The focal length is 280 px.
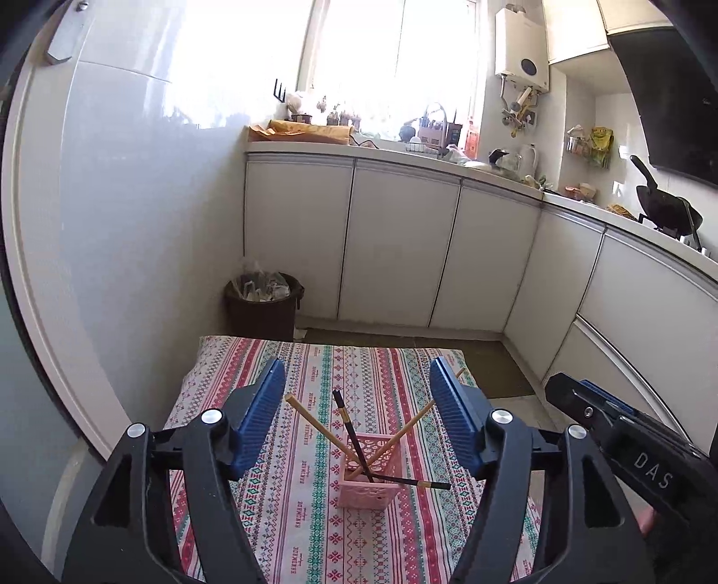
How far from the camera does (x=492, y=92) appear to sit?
1.16m

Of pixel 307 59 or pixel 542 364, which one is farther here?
pixel 307 59

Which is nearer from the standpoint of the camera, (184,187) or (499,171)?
(184,187)

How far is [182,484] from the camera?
0.26m

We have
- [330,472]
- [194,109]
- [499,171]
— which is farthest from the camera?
[499,171]

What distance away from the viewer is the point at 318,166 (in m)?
0.89

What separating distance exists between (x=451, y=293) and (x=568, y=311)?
19.82 inches

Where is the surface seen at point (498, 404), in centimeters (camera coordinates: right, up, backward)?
(53.4, -42.2, -90.3)

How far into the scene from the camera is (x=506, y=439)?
0.212 ft

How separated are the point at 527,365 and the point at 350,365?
2.901 ft

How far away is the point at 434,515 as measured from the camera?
284mm

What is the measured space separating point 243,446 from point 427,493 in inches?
14.93

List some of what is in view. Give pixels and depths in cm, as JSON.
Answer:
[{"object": "dark bin", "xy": [263, 307], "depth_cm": 81.6}, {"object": "patterned tablecloth", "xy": [292, 517], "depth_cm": 26.8}, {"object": "pink lattice basket", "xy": [368, 488], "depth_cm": 25.0}, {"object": "white wall", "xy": [135, 202], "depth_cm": 35.6}]

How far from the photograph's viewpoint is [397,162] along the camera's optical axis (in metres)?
0.89

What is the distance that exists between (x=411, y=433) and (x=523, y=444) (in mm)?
416

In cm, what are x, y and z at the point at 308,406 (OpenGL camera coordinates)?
(-8.9, -19.9, -45.4)

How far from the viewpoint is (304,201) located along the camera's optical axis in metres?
0.94

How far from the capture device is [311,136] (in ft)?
2.74
